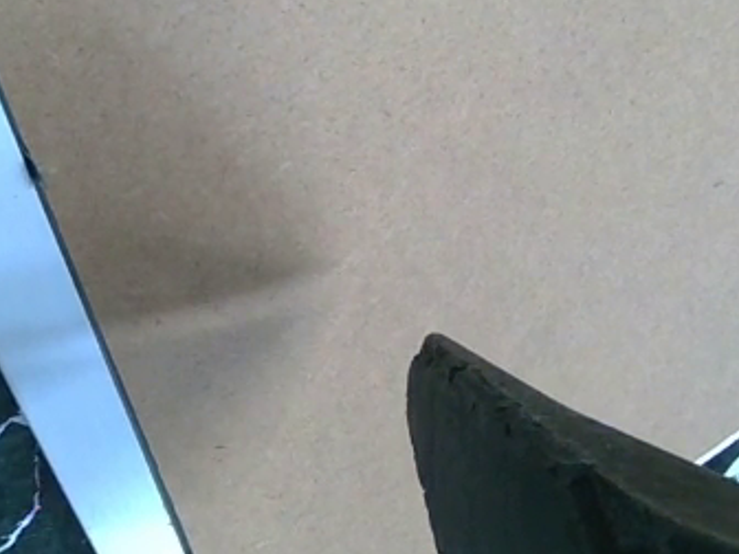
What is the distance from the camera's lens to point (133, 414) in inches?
6.47

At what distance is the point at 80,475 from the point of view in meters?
0.165

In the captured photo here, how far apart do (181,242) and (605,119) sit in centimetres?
9.3

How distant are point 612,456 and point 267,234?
0.249 feet

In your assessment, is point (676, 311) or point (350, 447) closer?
point (350, 447)

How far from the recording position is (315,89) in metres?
0.149

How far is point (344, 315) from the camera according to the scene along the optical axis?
0.597ft

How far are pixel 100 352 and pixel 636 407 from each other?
168mm

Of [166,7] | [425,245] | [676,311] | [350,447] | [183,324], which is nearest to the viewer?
[166,7]

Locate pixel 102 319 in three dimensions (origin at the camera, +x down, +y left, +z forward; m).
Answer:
(0.007, 0.043, 0.149)

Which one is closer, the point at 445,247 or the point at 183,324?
the point at 183,324

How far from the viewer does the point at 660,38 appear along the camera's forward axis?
0.639 ft

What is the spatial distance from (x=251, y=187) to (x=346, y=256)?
0.028m

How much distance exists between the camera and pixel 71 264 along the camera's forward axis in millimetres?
140

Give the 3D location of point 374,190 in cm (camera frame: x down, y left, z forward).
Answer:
(-1.5, 0.0, 16.9)

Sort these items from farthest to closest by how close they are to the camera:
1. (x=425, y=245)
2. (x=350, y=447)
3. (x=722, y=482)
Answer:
1. (x=350, y=447)
2. (x=425, y=245)
3. (x=722, y=482)

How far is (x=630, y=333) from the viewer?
0.250 m

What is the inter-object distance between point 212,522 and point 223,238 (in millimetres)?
68

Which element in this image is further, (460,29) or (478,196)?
(478,196)

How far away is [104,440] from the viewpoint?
0.538ft

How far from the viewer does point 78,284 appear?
0.142m

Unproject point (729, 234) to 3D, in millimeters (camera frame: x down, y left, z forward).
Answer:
(-11, -86, 255)

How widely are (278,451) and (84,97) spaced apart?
92 mm
